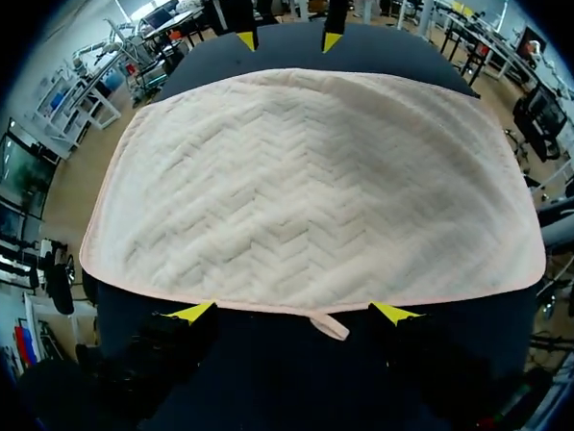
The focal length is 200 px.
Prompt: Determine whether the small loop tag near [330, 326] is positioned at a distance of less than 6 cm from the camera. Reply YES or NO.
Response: NO

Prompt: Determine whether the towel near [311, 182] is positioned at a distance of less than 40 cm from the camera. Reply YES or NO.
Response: YES

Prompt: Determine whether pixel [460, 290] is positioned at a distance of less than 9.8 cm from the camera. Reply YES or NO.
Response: NO

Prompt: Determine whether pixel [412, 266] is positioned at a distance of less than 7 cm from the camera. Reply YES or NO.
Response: NO

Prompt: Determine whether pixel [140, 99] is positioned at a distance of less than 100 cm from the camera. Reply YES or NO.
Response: NO

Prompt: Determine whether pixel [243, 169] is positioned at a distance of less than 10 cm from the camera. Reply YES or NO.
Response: NO

